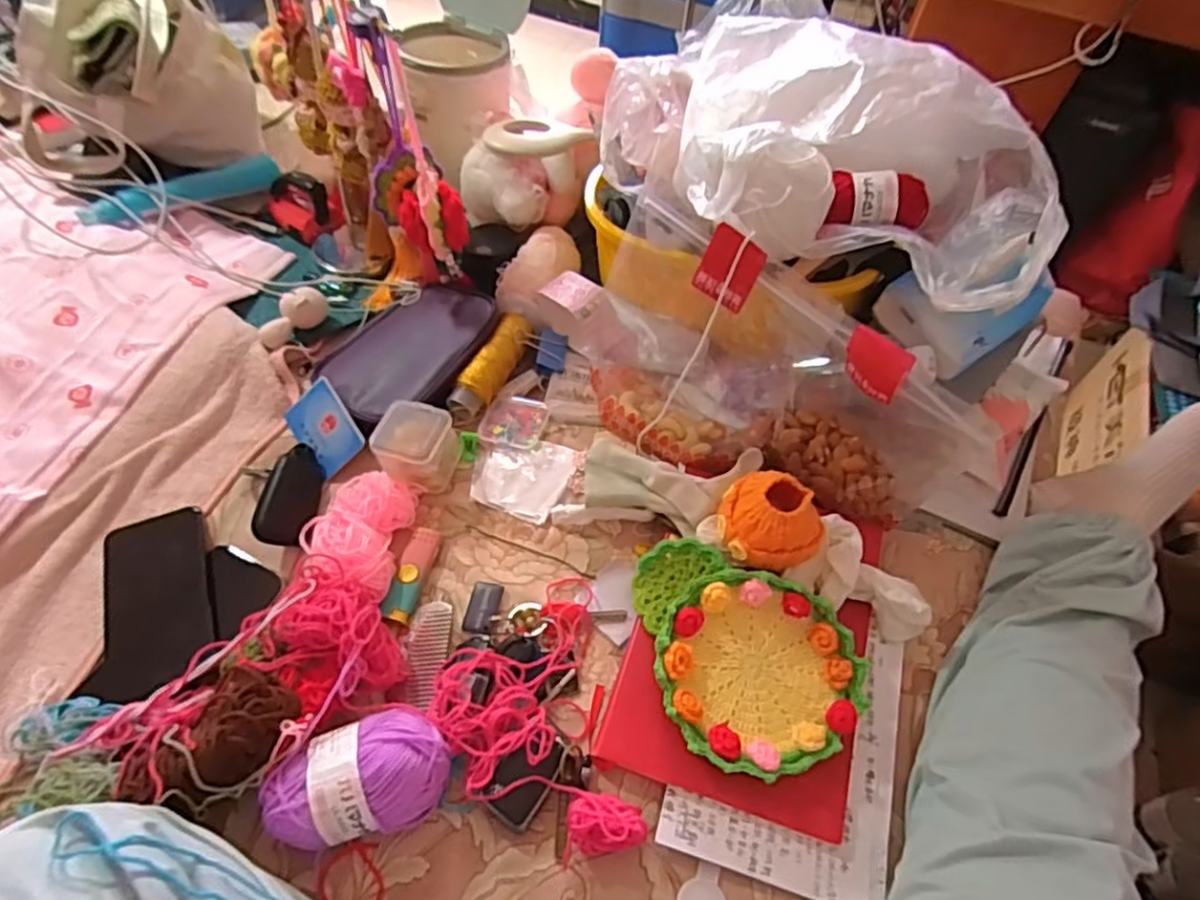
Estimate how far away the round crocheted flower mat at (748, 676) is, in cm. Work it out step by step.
Endpoints: (761, 571), (761, 781)
Real span ≈ 15.2 cm
Span in pixels = 781 − 571 = 210 px
Focal length ≈ 700 px
Depth = focal length × real span / span in pixels = 700 × 15.2 / 210 = 50.7 cm
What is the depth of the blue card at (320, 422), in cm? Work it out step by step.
Endpoints: (301, 395), (352, 460)
Real span ≈ 7.3 cm
Span in pixels = √((352 − 301)² + (460 − 395)²) = 83 px
Depth = focal length × real span / span in pixels = 700 × 7.3 / 83 = 61.6 cm
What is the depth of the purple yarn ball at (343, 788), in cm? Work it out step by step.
Endpoints: (261, 815), (450, 752)
Real span ≈ 13.1 cm
Span in pixels = √((450 − 261)² + (815 − 752)²) = 199 px
Depth = focal length × real span / span in pixels = 700 × 13.1 / 199 = 46.1 cm
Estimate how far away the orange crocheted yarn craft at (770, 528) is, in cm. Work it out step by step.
Endpoints: (718, 523), (823, 523)
Real span ≈ 8.1 cm
Span in pixels = 823 − 718 = 105 px
Depth = focal length × real span / span in pixels = 700 × 8.1 / 105 = 54.0 cm
